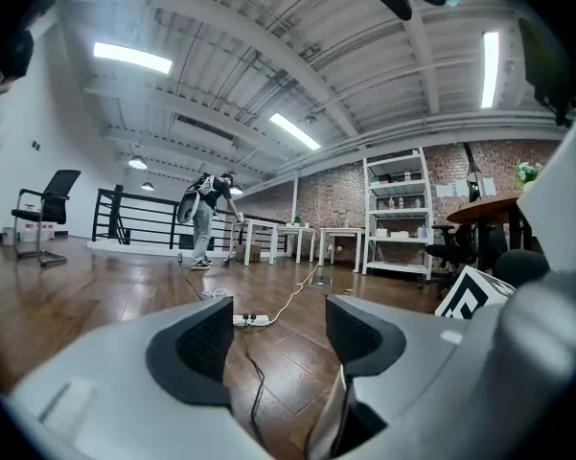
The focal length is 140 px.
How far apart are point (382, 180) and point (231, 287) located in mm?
2627

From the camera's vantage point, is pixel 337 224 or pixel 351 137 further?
pixel 337 224

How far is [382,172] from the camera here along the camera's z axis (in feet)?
7.971

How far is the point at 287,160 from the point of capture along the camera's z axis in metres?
3.825

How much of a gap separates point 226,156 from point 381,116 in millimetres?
4343

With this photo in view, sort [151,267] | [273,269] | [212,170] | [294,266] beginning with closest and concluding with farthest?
[151,267] → [273,269] → [294,266] → [212,170]

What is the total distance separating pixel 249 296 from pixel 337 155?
3735mm

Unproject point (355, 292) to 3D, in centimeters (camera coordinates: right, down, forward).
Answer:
(67.8, 63.2, 132.7)

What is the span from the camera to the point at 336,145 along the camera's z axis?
281.6 centimetres

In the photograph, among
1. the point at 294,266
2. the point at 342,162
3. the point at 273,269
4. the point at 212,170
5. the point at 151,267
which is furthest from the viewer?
the point at 212,170

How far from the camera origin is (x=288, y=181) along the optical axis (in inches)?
180.91

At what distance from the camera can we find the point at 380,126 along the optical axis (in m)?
2.456

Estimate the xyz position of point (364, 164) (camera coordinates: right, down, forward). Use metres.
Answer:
(1.372, -1.156, 2.278)

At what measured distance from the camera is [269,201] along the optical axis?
5.228 metres

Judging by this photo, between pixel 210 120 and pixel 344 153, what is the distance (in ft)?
10.304

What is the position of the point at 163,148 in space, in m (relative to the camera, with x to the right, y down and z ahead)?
(-3.360, -2.237, 2.790)

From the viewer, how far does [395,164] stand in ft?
6.640

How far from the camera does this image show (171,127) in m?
2.411

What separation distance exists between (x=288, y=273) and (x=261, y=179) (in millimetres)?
4374

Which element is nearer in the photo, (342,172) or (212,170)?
(342,172)

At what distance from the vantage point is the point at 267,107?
7.533ft

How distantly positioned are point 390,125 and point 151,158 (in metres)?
7.101
